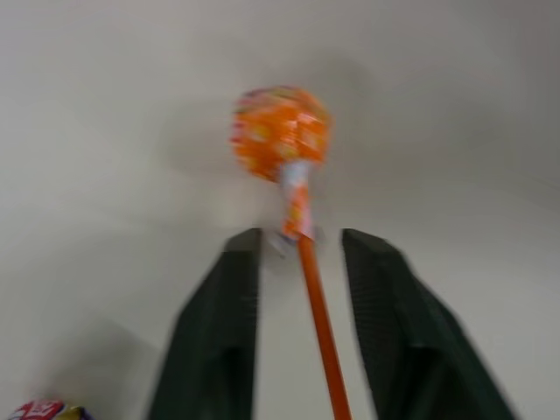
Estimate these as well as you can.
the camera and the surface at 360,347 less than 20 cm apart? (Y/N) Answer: Y
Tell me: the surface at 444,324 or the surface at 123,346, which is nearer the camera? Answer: the surface at 444,324
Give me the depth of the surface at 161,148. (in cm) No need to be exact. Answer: 11 cm
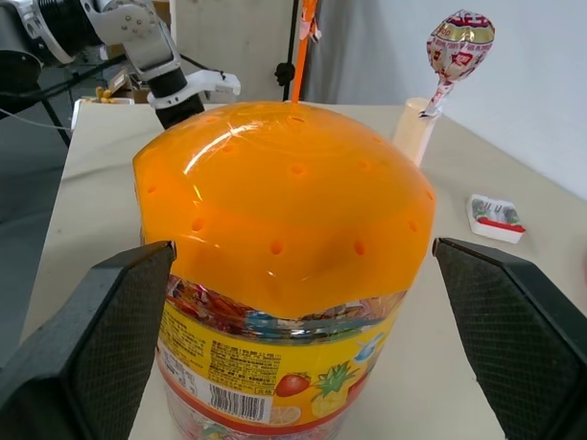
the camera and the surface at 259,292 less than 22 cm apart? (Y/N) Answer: Y
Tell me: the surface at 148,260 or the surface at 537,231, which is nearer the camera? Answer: the surface at 148,260
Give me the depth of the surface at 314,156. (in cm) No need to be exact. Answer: 15 cm
